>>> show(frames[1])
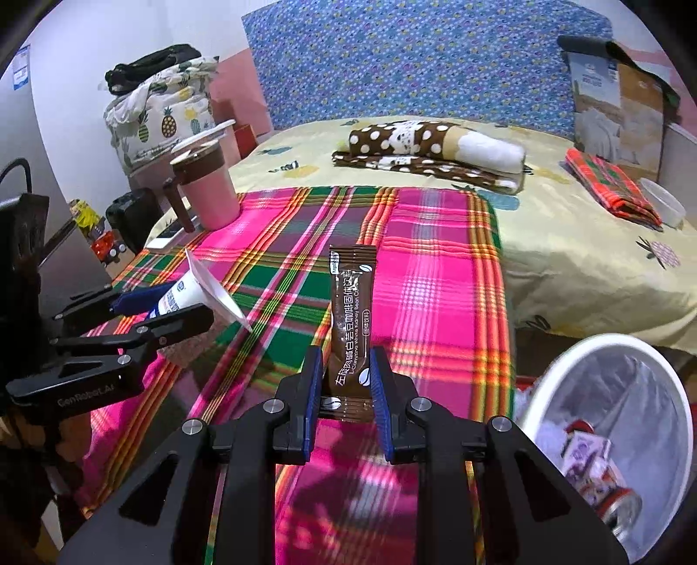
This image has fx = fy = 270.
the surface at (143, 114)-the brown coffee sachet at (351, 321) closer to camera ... brown coffee sachet at (351, 321)
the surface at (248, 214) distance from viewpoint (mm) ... 416
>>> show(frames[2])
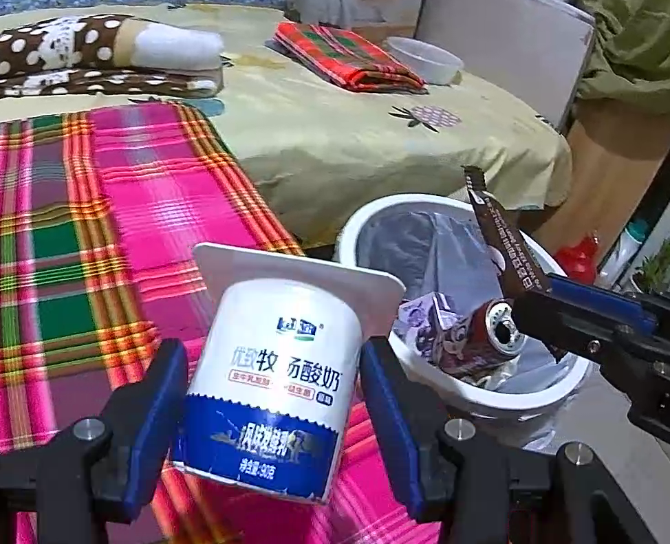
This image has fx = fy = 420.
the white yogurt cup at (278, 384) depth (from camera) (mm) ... 101
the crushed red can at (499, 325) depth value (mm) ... 312
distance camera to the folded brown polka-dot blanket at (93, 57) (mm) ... 569
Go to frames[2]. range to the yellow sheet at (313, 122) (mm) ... 672
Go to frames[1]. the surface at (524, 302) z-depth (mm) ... 411
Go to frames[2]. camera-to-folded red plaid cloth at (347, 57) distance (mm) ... 896
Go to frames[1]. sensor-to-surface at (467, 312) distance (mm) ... 207
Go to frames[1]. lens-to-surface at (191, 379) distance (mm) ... 204
